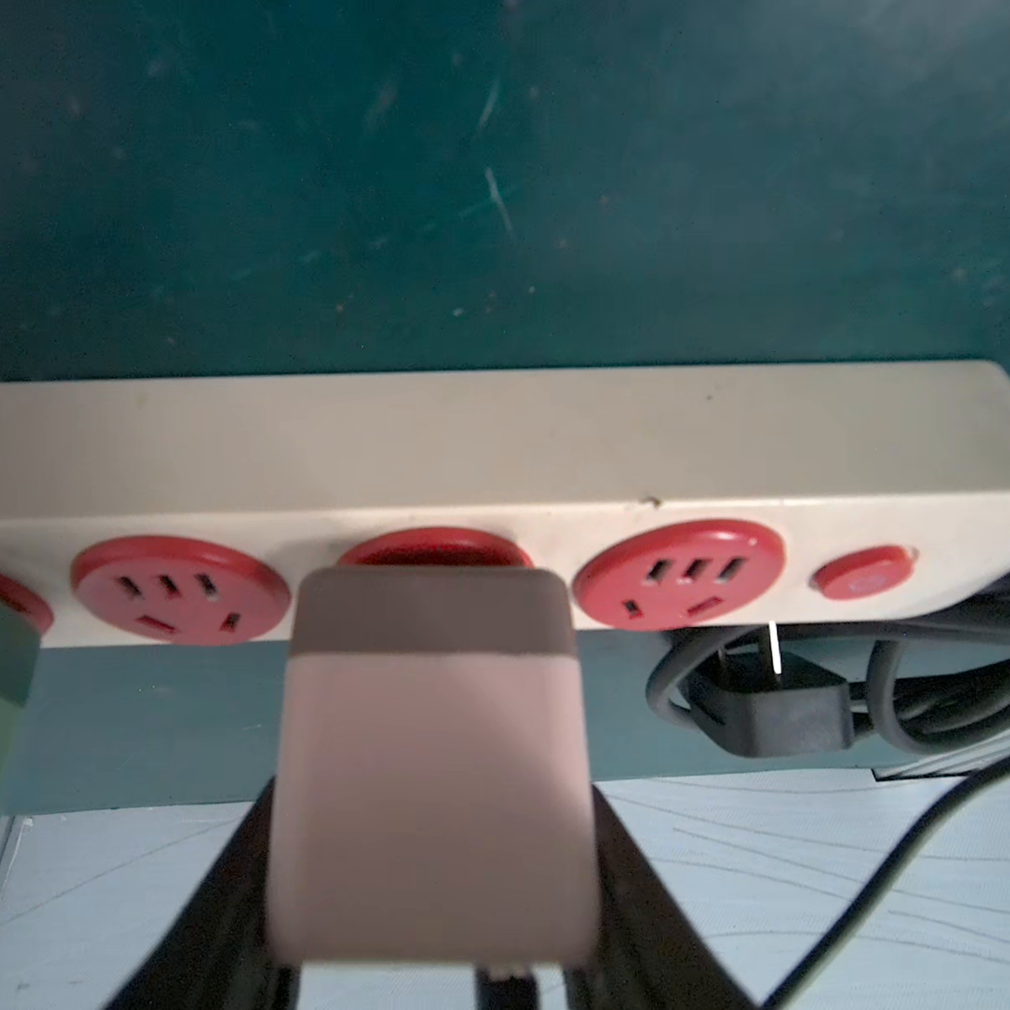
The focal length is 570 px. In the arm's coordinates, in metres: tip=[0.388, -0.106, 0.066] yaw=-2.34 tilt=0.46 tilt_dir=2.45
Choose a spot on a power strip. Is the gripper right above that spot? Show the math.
Power strip: at (911, 460)
Going straight down, the gripper lands at: (424, 509)
Gap right in the picture ≈ 0.076 m
Gap up in the picture ≈ 0.038 m
Picture right, in the arm's axes = (cos(yaw), sin(yaw)) = (cos(-2.34), sin(-2.34)) = (-0.696, -0.718)
Picture up, in the arm's axes = (-sin(yaw), cos(yaw)) = (0.718, -0.696)
Move = gap right × picture right + gap up × picture up = 0.076 × (-0.696, -0.718) + 0.038 × (0.718, -0.696) = (-0.026, -0.081) m
Target = tip + move = (0.388, -0.106) + (-0.026, -0.081) = (0.362, -0.187) m
Length of the move = √((-0.026)² + (-0.081)²) = 0.085 m
Lined up (within 0.02 m)? 0.085 ≥ 0.02, so no
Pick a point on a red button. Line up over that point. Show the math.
Red button: at (877, 570)
Going straight down, the gripper lands at: (424, 509)
Gap right in the picture ≈ 0.077 m
Gap up in the picture ≈ 0.021 m (measured parallel to the ground, though from here the point appears below the landing spot)
Picture right, in the arm's axes = (cos(yaw), sin(yaw)) = (cos(-2.34), sin(-2.34)) = (-0.696, -0.718)
Picture up, in the arm's axes = (-sin(yaw), cos(yaw)) = (0.718, -0.696)
Move = gap right × picture right + gap up × picture up = 0.077 × (-0.696, -0.718) + 0.021 × (0.718, -0.696) = (-0.039, -0.070) m
Target = tip + move = (0.388, -0.106) + (-0.039, -0.070) = (0.349, -0.176) m
Length of the move = √((-0.039)² + (-0.070)²) = 0.080 m
Lined up before moving (within 0.02 m)? 0.080 ≥ 0.02, so no
